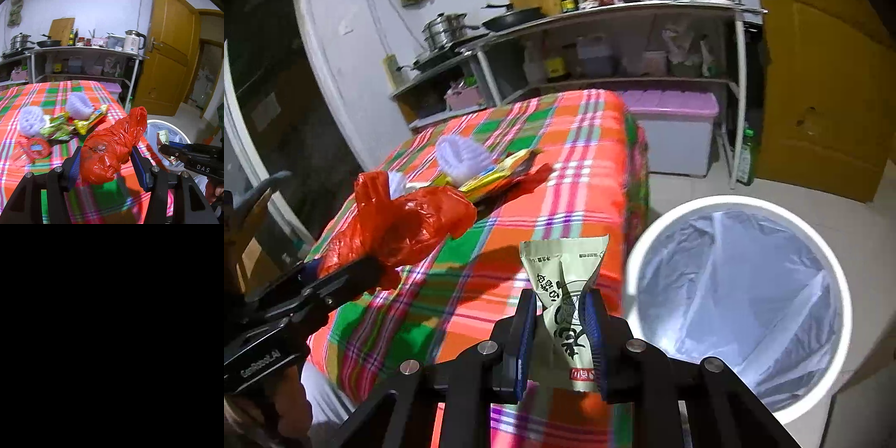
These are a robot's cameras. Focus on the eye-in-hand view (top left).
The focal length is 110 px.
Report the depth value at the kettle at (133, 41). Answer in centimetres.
Approx. 78.5 cm.

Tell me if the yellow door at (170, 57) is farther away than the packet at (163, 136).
Yes.

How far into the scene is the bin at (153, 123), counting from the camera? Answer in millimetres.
Approx. 419 mm.

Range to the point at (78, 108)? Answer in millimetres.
Approx. 211 mm.

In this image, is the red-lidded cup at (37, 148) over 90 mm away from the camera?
Yes.

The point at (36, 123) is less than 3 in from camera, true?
No.

